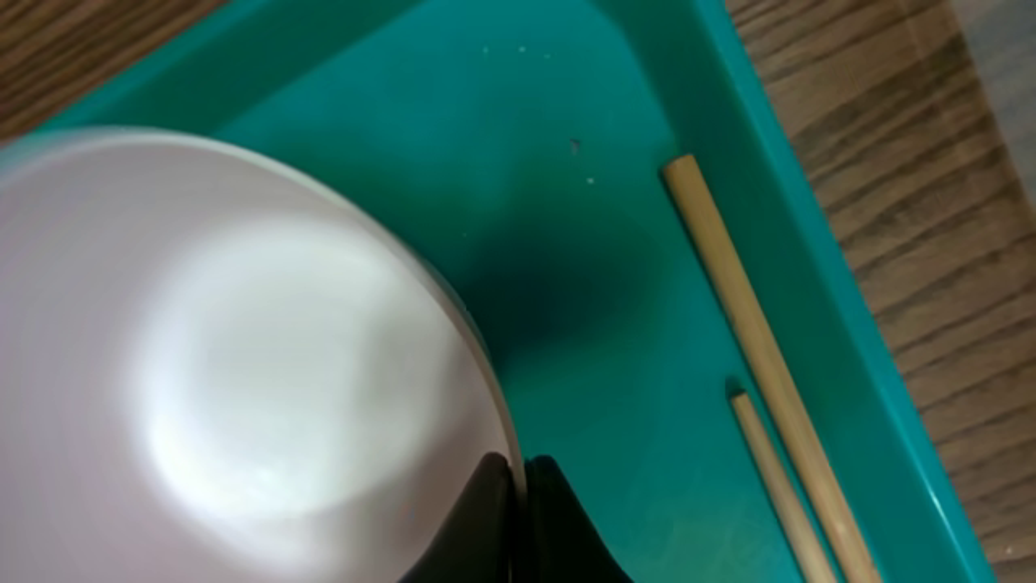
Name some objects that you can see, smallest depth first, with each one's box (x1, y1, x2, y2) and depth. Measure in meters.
- wooden stick: [664, 155, 881, 583], 0.114 m
- teal plastic tray: [45, 0, 992, 583], 0.122 m
- wooden stick: [732, 394, 837, 583], 0.125 m

